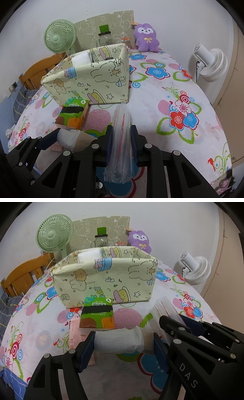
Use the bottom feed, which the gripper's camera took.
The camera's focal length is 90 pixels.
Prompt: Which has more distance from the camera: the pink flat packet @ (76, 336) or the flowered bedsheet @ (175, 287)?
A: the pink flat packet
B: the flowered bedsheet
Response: B: the flowered bedsheet

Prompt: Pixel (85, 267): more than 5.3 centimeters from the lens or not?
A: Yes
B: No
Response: A: Yes

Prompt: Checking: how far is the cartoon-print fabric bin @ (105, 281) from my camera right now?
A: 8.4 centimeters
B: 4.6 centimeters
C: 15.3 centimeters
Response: C: 15.3 centimeters

